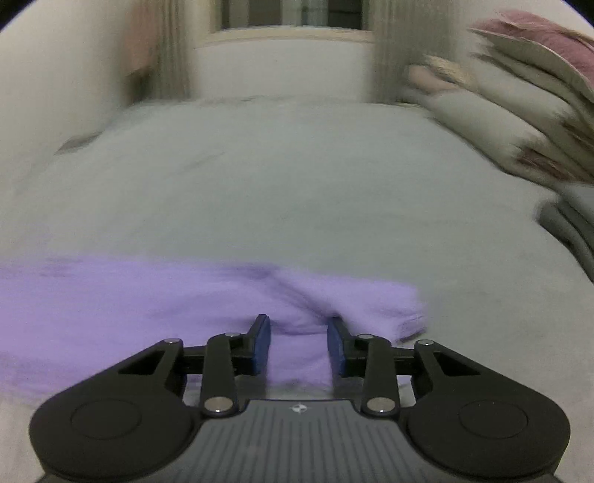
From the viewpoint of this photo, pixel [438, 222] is 30 centimetres away.
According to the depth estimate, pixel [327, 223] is 29 centimetres from the camera.
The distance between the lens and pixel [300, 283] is 17 centimetres.
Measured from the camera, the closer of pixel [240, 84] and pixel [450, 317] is pixel [450, 317].
